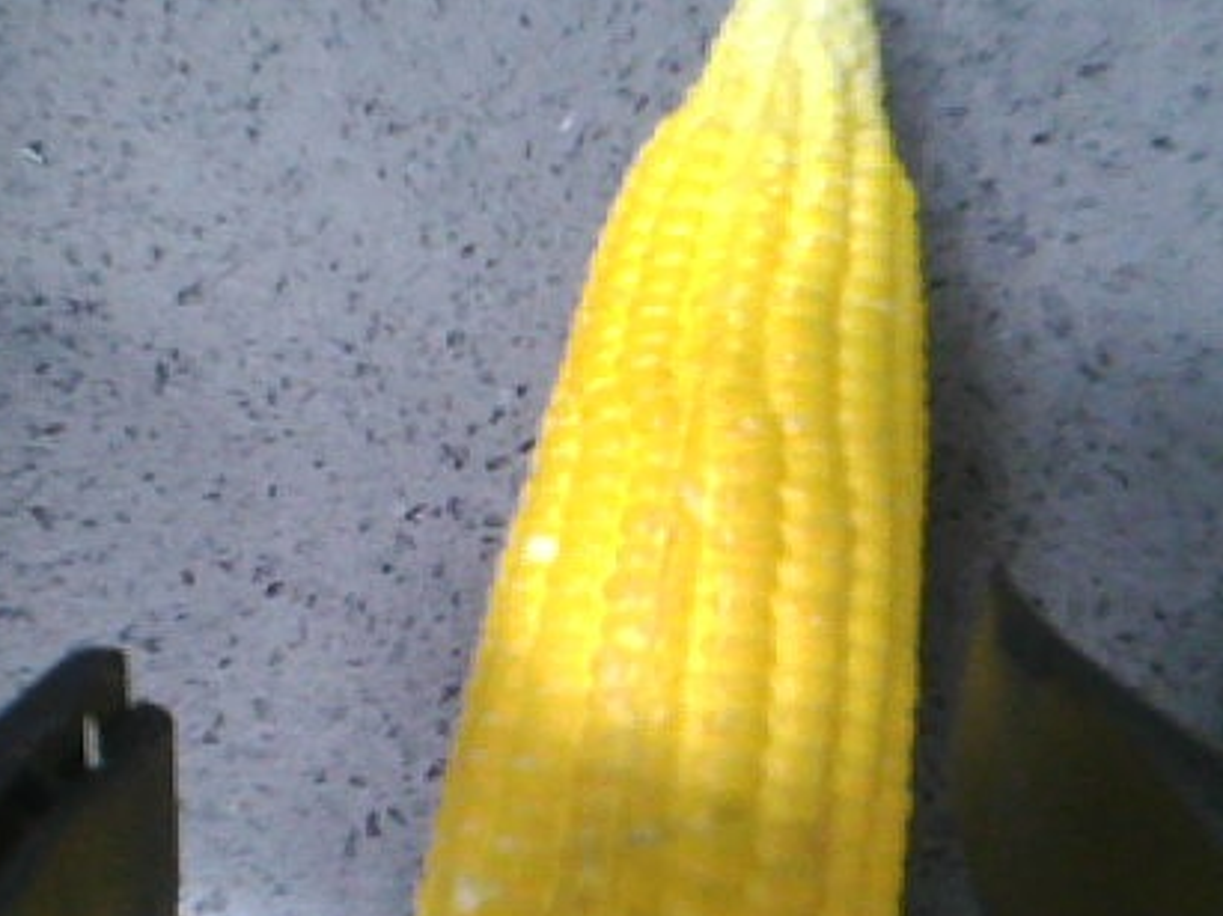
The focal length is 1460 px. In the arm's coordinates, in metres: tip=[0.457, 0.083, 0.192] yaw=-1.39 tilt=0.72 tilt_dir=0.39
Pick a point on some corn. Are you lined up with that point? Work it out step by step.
Corn: at (659, 899)
Going straight down, the gripper lands at: (628, 772)
Offset right in the picture ≈ 0.003 m
Offset up in the picture ≈ -0.012 m
Picture right, in the arm's axes = (cos(yaw), sin(yaw)) = (cos(-1.39), sin(-1.39)) = (0.180, -0.984)
Picture up, in the arm's axes = (-sin(yaw), cos(yaw)) = (0.984, 0.180)
Move = offset right × picture right + offset up × picture up = 0.003 × (0.180, -0.984) + (-0.012) × (0.984, 0.180) = (-0.011, -0.005) m
New position = tip + move = (0.457, 0.083) + (-0.011, -0.005) = (0.446, 0.078) m
Distance to move = √((-0.011)² + (-0.005)²) = 0.012 m
Lined up (within 0.02 m)? 0.012 < 0.02, so yes
